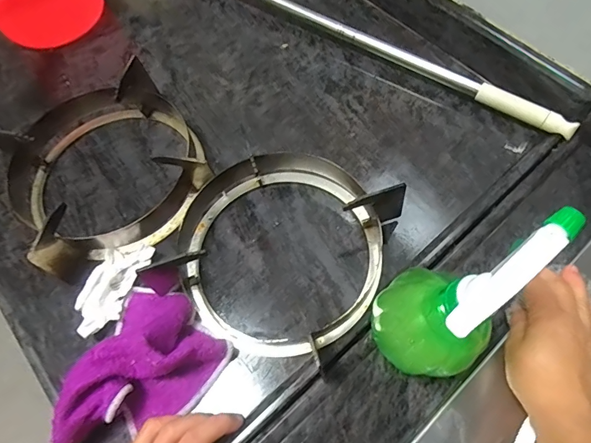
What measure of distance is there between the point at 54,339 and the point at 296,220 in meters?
0.264

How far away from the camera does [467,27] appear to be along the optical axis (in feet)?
1.580

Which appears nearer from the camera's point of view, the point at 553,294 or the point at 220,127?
the point at 553,294

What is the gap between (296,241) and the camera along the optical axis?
17.15 inches

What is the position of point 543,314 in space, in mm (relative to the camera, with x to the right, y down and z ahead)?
(200, 75, 325)

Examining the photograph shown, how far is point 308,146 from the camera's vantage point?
489 mm

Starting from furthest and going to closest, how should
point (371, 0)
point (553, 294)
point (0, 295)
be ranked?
point (371, 0) > point (0, 295) > point (553, 294)

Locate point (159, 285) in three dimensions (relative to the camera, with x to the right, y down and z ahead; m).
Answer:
(-0.140, 0.066, 0.429)

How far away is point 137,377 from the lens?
0.363 meters

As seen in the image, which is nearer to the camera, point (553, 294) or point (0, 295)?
point (553, 294)

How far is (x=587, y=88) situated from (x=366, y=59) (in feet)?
0.835

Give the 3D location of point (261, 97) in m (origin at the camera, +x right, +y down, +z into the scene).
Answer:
(-0.043, -0.159, 0.523)

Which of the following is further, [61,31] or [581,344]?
[61,31]

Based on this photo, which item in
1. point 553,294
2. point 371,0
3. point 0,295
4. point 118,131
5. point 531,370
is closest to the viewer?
point 531,370

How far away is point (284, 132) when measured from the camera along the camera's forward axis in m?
0.495

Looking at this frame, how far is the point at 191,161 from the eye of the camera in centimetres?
40.5

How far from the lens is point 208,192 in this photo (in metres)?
0.429

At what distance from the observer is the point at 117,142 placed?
51.2 cm

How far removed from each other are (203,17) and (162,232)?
0.337m

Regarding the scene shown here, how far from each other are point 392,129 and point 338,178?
110 millimetres

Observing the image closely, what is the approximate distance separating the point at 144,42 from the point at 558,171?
1.817 ft

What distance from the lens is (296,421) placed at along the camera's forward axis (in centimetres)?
36.4

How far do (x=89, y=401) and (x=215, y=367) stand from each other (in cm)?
10.3
